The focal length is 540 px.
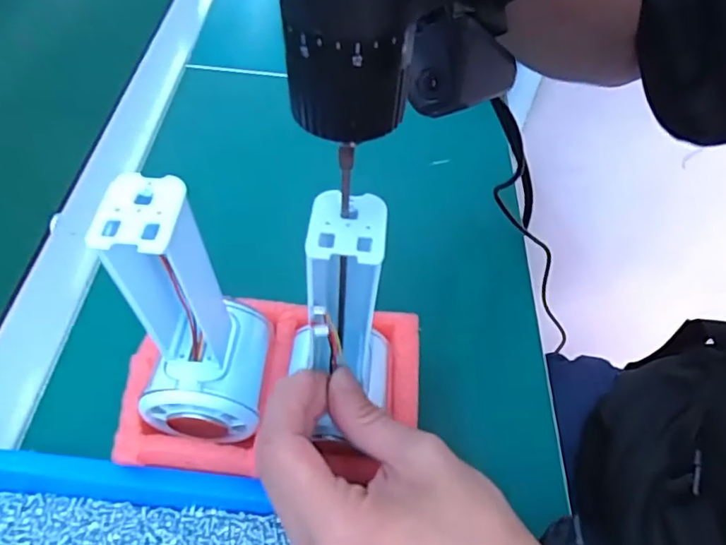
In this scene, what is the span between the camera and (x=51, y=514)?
260 millimetres

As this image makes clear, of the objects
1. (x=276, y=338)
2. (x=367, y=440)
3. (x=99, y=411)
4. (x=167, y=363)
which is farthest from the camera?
(x=99, y=411)

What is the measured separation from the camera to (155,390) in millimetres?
245

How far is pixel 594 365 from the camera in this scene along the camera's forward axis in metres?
0.514

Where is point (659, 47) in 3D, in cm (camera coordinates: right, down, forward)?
(15.4, -11.7, 28.0)

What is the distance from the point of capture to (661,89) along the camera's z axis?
0.943 feet

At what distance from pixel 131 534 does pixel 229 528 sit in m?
0.047

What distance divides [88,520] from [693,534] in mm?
335

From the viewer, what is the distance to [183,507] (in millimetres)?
265

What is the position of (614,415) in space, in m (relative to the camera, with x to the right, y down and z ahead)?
(0.189, 0.108, 0.406)

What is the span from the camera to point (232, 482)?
259 millimetres

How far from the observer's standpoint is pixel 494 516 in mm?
197

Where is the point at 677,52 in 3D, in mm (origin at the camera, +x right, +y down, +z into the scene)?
(161, -112, 276)

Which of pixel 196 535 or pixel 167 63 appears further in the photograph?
pixel 167 63

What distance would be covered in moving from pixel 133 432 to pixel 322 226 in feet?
0.491

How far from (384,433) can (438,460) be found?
0.083 feet

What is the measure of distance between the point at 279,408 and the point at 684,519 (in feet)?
0.907

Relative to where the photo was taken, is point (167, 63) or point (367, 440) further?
point (167, 63)

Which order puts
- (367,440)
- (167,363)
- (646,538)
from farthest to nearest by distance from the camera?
(646,538) → (167,363) → (367,440)

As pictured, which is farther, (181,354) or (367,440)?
(181,354)

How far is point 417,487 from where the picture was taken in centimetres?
19.9

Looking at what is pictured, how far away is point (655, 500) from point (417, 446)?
8.56 inches

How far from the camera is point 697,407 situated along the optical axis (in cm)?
35.7
